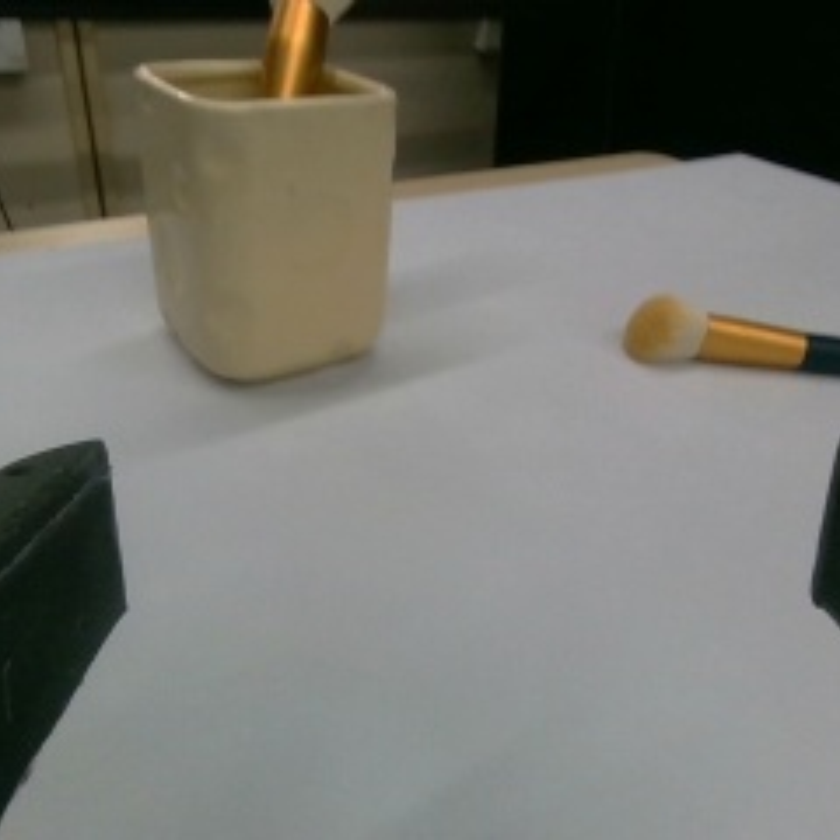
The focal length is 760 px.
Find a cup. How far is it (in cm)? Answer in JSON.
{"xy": [264, 166], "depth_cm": 25.7}
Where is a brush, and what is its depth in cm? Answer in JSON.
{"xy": [677, 334], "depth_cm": 33.6}
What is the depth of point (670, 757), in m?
0.180
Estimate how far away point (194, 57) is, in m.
1.445
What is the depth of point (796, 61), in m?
1.178
